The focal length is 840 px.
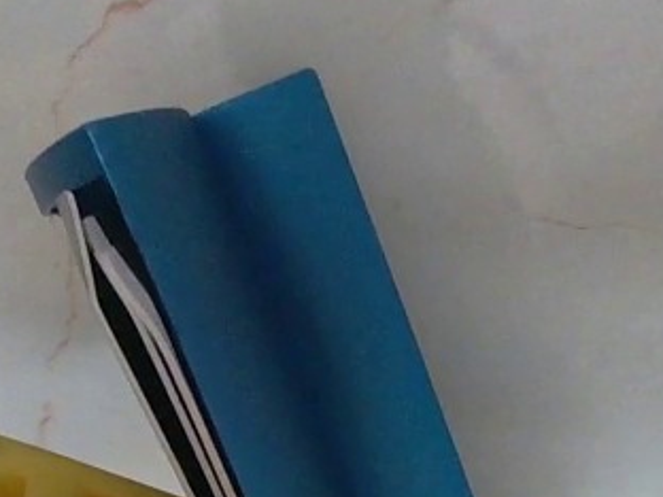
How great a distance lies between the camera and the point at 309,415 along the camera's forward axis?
0.381 ft

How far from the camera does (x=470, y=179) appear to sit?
0.121m

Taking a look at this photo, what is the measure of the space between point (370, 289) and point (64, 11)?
7.5 cm

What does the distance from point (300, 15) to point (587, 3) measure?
0.135ft

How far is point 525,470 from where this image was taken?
13.0cm

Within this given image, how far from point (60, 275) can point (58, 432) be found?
0.041 meters

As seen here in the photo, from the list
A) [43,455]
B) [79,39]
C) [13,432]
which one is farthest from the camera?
[13,432]

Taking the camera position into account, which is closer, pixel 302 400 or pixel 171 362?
pixel 171 362

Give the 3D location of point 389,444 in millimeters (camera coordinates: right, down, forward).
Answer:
(9, 29, 123)

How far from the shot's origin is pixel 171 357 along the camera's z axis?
93 mm

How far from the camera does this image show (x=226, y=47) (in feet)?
0.444

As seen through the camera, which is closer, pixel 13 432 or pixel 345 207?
pixel 345 207

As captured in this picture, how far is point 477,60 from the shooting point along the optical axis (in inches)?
4.58

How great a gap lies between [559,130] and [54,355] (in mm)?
119

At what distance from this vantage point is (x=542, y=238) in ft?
0.389

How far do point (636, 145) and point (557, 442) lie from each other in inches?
1.79

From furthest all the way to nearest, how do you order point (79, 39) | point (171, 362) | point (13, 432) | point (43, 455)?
1. point (13, 432)
2. point (79, 39)
3. point (43, 455)
4. point (171, 362)

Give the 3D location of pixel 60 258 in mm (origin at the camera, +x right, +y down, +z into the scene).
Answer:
(-56, 2, 169)

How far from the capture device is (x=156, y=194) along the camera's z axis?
0.098 meters

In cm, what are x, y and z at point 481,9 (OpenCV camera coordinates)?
(1.9, -3.1, 11.4)

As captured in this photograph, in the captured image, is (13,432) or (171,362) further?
(13,432)

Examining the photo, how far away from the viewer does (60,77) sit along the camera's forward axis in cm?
15.5
